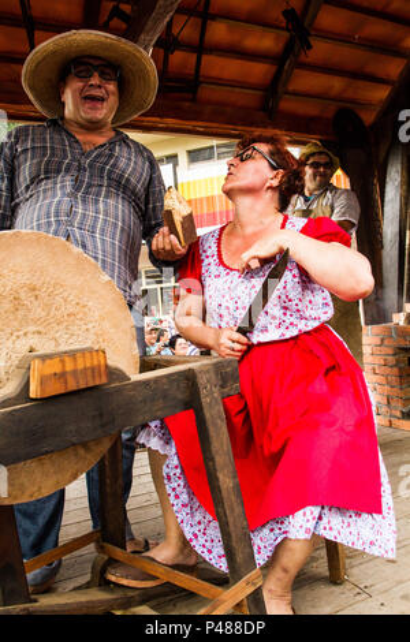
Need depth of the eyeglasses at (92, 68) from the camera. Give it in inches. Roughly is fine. It's about 74 in away.
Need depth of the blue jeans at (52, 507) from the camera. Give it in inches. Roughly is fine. It's about 73 in away.
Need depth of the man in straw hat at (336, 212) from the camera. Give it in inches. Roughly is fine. It's about 130 in away.
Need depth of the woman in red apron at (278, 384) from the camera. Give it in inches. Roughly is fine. It's about 64 in away.
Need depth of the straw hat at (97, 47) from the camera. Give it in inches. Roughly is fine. It's about 74 in away.
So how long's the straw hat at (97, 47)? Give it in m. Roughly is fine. It comes to about 0.41 m.
